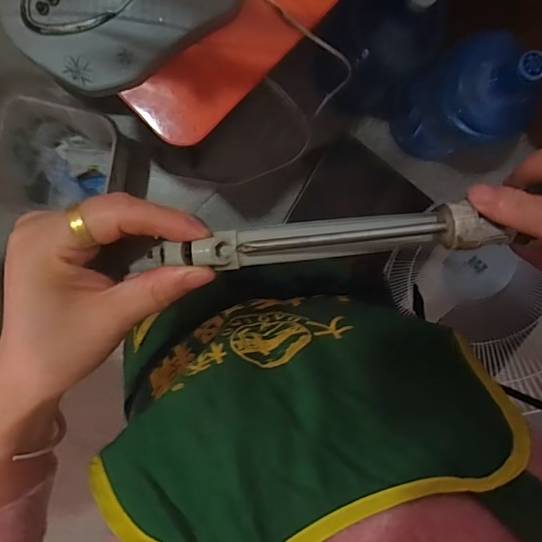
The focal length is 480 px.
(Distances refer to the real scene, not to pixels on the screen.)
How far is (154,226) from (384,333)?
0.210 m

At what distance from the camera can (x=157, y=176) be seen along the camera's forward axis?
127.2 cm

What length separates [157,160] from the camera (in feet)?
4.138

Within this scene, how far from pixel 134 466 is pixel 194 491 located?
42 millimetres

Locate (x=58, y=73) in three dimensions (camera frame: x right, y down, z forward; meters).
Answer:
(-0.277, -0.258, 0.632)

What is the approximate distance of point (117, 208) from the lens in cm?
20.8

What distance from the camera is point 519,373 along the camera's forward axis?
29.19 inches

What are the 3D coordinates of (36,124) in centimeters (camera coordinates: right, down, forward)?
(-55.0, -34.3, 113.4)

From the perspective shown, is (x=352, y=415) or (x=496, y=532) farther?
(x=352, y=415)

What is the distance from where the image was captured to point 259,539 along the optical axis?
0.690ft

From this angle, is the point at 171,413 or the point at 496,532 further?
the point at 171,413

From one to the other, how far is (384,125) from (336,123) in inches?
5.30

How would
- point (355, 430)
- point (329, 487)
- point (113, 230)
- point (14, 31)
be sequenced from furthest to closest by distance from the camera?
1. point (14, 31)
2. point (355, 430)
3. point (329, 487)
4. point (113, 230)

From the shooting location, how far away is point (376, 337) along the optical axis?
353 millimetres

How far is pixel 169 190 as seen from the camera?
1.288 m

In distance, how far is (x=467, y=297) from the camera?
84.6 centimetres

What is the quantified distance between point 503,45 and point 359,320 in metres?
0.841

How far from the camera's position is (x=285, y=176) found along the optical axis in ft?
4.268

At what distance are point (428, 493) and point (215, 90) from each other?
595mm

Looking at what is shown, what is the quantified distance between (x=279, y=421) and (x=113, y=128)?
3.050 feet

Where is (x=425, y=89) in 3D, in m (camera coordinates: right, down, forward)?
(0.355, -0.418, 1.112)

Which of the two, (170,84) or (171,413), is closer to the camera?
(171,413)

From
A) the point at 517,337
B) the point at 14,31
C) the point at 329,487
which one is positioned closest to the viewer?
the point at 329,487
